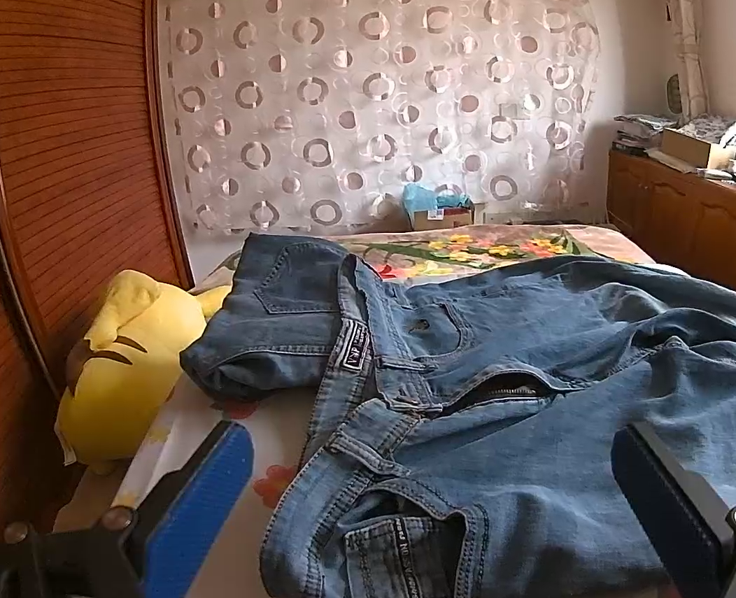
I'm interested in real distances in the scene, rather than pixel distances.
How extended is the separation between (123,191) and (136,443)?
0.72 meters

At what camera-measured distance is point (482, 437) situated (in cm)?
28.4

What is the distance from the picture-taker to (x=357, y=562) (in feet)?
0.71

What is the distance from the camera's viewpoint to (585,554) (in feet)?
0.58

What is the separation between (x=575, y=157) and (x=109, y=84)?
213.6 cm

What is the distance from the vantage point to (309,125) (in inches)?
78.92

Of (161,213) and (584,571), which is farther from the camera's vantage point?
(161,213)

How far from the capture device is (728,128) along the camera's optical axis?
1307mm

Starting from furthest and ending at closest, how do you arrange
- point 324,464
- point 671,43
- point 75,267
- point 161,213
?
point 671,43
point 161,213
point 75,267
point 324,464

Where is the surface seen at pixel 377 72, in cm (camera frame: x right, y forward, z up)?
(1.4, 189.4, 110.3)

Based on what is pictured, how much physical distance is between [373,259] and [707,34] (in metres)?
2.06

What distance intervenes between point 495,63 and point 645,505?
2.22 metres

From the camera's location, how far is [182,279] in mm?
1330

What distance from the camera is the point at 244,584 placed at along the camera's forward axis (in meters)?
0.22

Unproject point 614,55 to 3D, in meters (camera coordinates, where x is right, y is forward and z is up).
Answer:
(1.290, 1.785, 1.356)

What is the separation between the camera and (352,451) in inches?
10.59

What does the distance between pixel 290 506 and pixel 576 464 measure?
19.5cm

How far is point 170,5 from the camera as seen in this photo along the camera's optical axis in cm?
167.8

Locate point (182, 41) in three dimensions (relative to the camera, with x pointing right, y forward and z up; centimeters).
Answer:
(-100.2, 177.2, 129.6)

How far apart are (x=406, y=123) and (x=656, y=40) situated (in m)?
1.58

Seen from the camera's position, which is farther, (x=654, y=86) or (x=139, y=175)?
(x=654, y=86)

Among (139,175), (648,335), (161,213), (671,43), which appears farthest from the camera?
(671,43)

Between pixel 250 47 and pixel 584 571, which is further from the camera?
pixel 250 47
